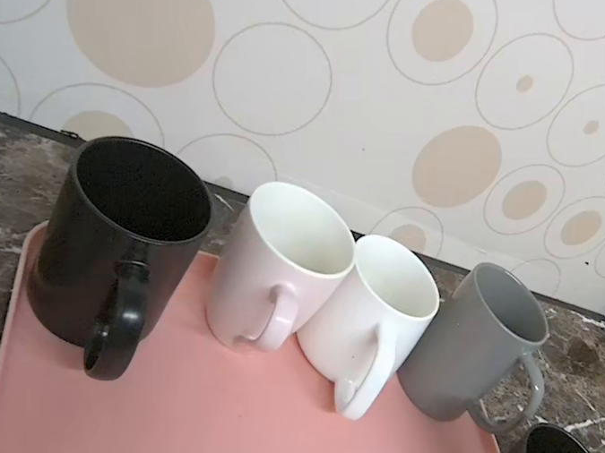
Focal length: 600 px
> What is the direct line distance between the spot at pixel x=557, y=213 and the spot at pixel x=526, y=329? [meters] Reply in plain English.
The estimated distance from the spot at pixel x=526, y=329 to the spot at pixel x=557, y=213 is 0.290 meters.
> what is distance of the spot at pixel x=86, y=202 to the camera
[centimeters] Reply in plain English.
The distance between the lens and the spot at pixel x=86, y=202 is 34.5 centimeters.
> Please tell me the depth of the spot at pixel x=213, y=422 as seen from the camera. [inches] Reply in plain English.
The spot at pixel x=213, y=422 is at a depth of 15.9 inches.
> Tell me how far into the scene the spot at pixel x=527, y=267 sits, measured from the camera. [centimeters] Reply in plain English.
Seen from the camera, the spot at pixel x=527, y=267 lies at a depth of 77.5 centimeters.
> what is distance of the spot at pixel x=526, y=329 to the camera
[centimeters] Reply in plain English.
In this image, the depth of the spot at pixel x=526, y=329 is roughly 48.2 centimeters.
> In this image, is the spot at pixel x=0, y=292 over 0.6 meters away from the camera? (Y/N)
N
